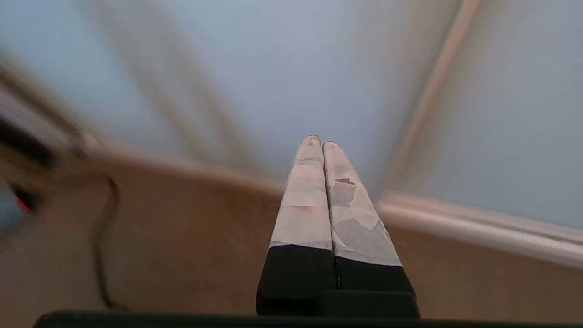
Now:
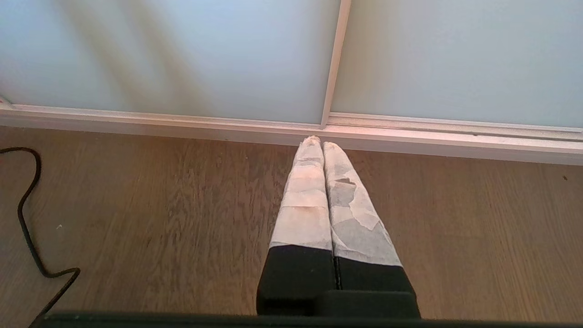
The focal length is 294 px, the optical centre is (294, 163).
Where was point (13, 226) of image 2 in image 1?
[87, 251]
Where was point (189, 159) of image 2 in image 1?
[240, 211]
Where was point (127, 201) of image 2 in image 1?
[181, 244]
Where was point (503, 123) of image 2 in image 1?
out of view
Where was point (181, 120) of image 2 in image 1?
[237, 174]
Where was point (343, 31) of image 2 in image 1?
[409, 138]
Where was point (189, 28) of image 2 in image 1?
[255, 117]
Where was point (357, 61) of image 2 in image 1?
[420, 162]
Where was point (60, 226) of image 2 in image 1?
[122, 258]
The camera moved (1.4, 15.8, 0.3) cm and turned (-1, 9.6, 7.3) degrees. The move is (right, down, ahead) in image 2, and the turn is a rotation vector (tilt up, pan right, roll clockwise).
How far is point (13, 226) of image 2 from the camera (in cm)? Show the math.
Match in image 1: (87, 251)
Lens distortion: too large to triangulate
Depth by eye ~ 69.6 cm
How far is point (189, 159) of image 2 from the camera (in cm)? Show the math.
Match in image 1: (240, 211)
Lens distortion: small
Corrected for the turn = (240, 211) rotated by (1, -9.6, -7.3) degrees = (194, 218)
Disparity in y = 218 - 159 = 59 px
Pixels from centre = 218 - 163 = 55 px
Depth = (focal length * move down - pixels from centre * move ahead) / disparity = (294 * 15.8 - 55 * 0.3) / 59 = (4645.2 - 16.5) / 59 = 4628.7 / 59 = 78.5 cm
